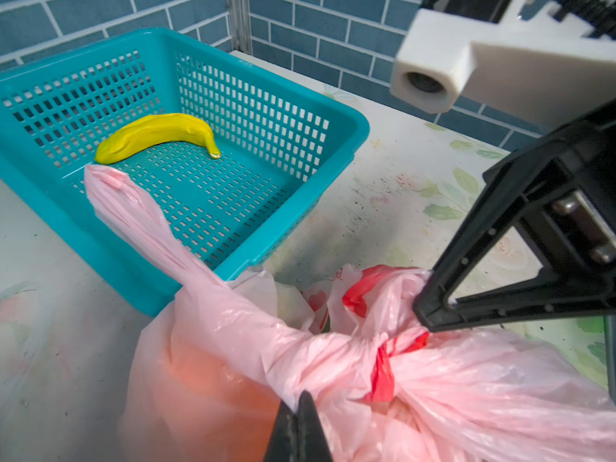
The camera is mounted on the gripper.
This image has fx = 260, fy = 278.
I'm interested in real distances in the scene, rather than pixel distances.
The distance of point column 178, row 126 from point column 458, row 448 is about 431 millimetres.
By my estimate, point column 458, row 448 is 99 millimetres from the camera.
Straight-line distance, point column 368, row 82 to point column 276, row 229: 512 millimetres.
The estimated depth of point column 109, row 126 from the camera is 360 millimetres.
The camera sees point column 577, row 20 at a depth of 103 millimetres.
